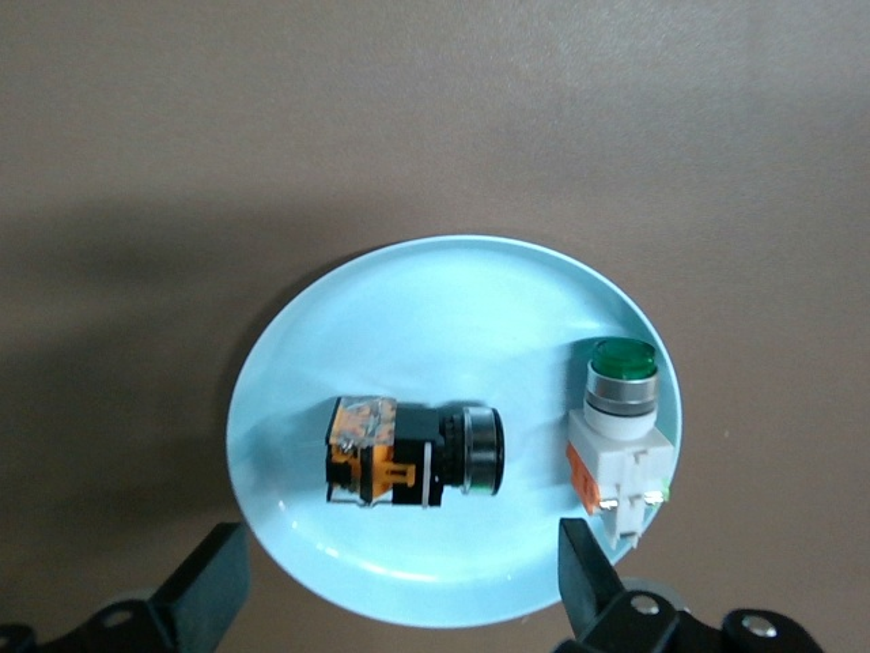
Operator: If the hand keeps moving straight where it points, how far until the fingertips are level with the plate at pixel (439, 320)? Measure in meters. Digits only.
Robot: 0.052
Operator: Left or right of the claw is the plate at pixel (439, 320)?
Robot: right
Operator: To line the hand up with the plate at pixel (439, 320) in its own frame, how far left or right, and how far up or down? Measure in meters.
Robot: right 0.010 and up 0.063
